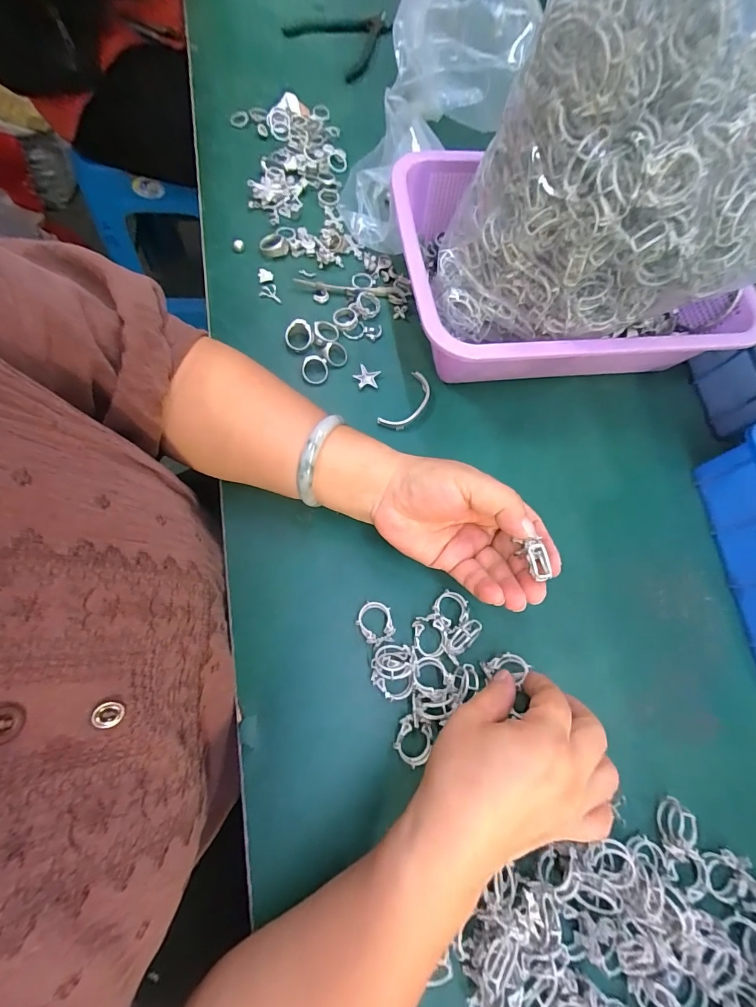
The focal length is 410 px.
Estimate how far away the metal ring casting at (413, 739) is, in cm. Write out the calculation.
Edges: (426, 720), (414, 769)
True size ≈ 3.4 cm
Size in the image = √((426 − 414)² + (769 − 720)²) = 50 px
Depth = focal length × true size / size in the image = 410 × 3.4 / 50 = 27.9 cm
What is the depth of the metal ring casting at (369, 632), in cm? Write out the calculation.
Edges: (375, 601), (375, 645)
True size ≈ 3.2 cm
Size in the image = 645 − 601 = 44 px
Depth = focal length × true size / size in the image = 410 × 3.2 / 44 = 29.8 cm
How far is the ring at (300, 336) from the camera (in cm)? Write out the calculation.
Edges: (299, 318), (299, 354)
True size ≈ 3.3 cm
Size in the image = 354 − 318 = 36 px
Depth = focal length × true size / size in the image = 410 × 3.3 / 36 = 37.6 cm
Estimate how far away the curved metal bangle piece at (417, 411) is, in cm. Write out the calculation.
Edges: (424, 375), (384, 428)
True size ≈ 5.9 cm
Size in the image = √((424 − 384)² + (428 − 375)²) = 66 px
Depth = focal length × true size / size in the image = 410 × 5.9 / 66 = 36.7 cm
